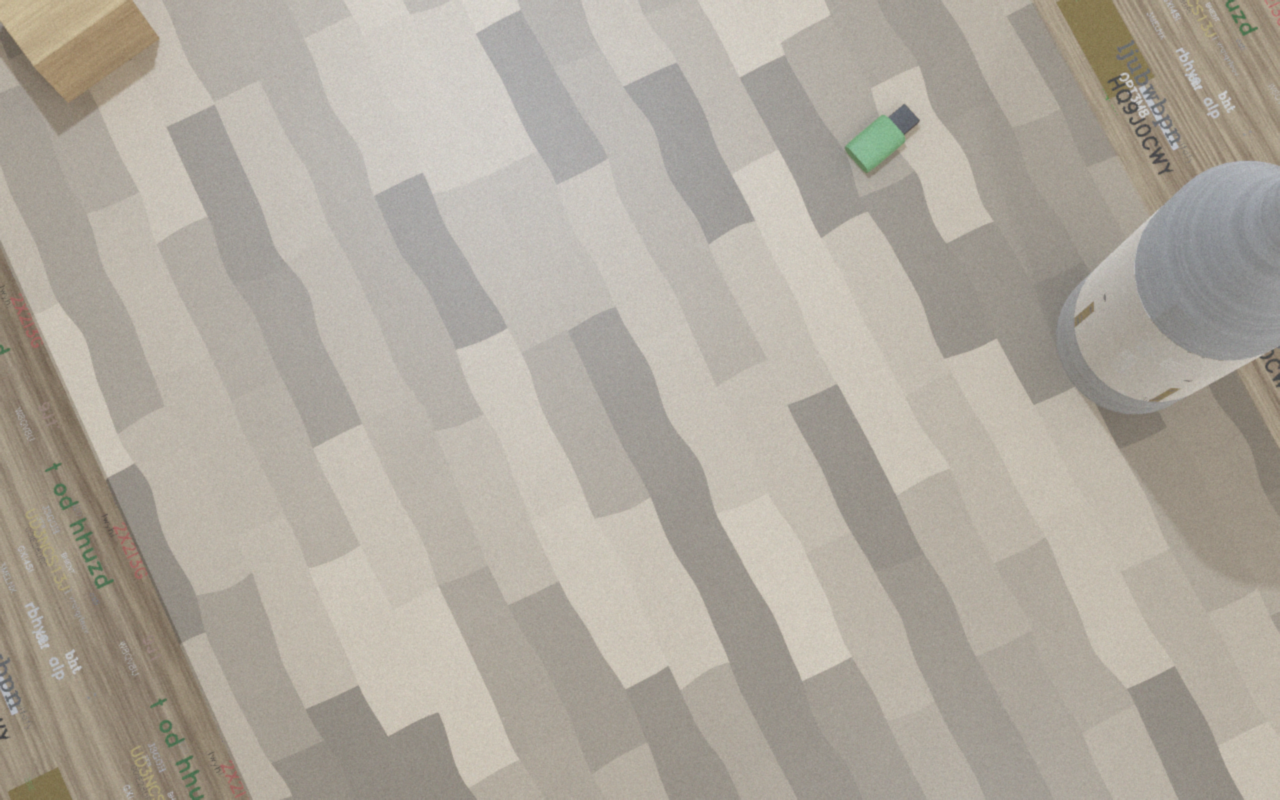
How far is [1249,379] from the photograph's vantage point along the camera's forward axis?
1832mm

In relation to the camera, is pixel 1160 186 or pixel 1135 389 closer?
pixel 1135 389

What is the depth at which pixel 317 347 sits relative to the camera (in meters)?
0.939

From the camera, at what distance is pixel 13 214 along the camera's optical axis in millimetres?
950

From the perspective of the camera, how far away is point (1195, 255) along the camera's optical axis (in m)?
0.737

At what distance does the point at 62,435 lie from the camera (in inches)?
71.67

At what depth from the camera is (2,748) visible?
1773 mm

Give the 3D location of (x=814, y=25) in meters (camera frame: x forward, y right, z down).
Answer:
(0.967, 0.090, -0.192)

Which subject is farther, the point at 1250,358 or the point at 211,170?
the point at 211,170

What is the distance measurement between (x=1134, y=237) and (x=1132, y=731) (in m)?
0.252

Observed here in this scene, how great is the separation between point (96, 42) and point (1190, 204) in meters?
0.526

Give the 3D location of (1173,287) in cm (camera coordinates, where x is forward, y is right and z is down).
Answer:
(75.2, 21.3, -4.5)

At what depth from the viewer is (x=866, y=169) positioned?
0.948 meters

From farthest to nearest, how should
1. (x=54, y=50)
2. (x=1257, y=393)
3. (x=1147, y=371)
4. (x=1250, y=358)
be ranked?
(x=1257, y=393) > (x=54, y=50) > (x=1147, y=371) > (x=1250, y=358)

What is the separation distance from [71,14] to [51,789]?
1.060 metres

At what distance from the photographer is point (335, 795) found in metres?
0.905

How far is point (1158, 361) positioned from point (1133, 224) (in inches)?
5.89
